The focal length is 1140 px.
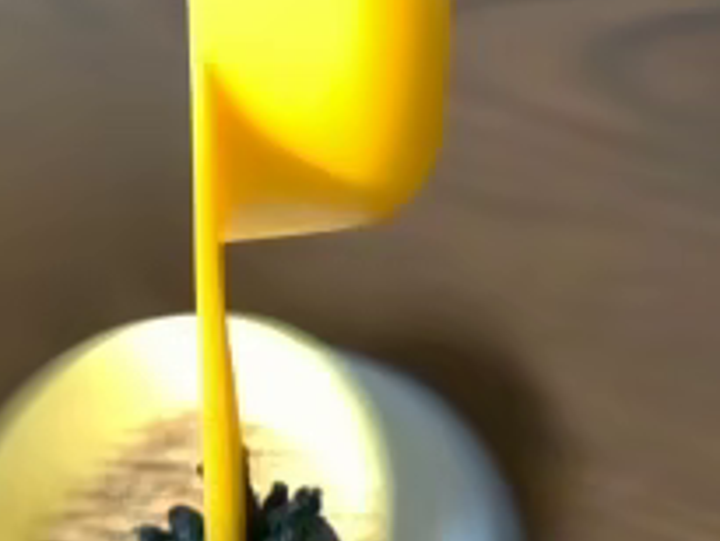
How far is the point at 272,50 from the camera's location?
0.115 m

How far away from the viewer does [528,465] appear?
0.361 metres

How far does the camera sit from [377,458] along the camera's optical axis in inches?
11.08

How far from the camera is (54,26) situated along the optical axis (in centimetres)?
54.7

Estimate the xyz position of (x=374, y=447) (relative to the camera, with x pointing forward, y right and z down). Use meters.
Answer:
(0.282, 0.002, 0.043)

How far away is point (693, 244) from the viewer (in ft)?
1.274

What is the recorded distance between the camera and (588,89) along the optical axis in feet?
1.426

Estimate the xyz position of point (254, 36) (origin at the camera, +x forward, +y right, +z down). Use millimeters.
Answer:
(114, -11, -24)

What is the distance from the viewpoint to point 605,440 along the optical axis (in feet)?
1.179

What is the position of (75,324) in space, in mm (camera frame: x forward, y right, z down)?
(441, -112, 21)

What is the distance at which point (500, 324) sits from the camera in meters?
0.391

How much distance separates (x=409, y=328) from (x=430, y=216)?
0.153 feet

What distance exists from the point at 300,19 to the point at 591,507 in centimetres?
26.3

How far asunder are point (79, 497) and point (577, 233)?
18.8cm

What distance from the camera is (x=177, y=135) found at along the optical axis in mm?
482

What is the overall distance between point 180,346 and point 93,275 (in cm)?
14.5
